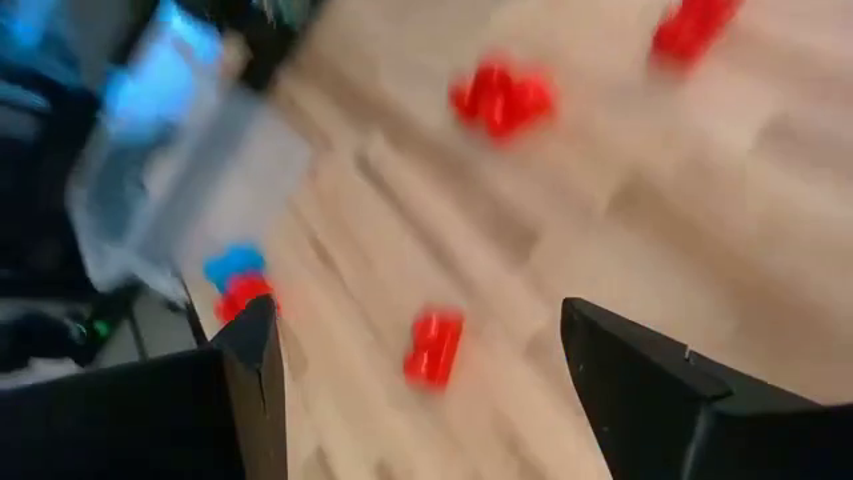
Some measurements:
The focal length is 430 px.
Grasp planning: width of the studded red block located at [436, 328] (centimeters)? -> I'd say 3.8cm.
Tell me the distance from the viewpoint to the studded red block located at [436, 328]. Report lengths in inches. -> I'd estimate 14.1in.
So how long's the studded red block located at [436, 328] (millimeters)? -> I make the studded red block located at [436, 328] about 63mm.
